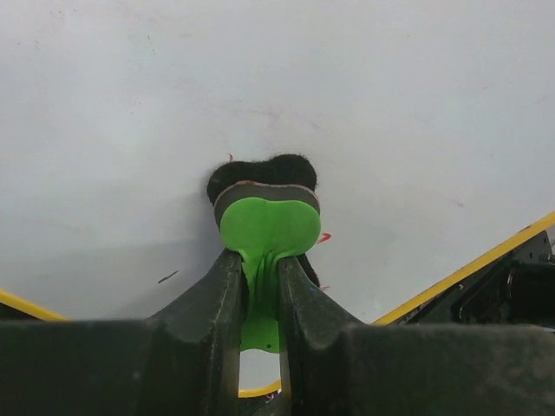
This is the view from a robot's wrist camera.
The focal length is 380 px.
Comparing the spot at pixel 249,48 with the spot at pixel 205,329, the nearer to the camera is the spot at pixel 205,329.
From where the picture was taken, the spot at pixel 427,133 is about 0.13 m away.
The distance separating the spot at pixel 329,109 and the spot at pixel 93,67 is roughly 0.07 m.
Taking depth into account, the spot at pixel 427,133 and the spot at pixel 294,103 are 0.05 m apart.
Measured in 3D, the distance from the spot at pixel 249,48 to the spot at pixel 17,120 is 0.07 m.
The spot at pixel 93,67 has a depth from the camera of 0.11 m.
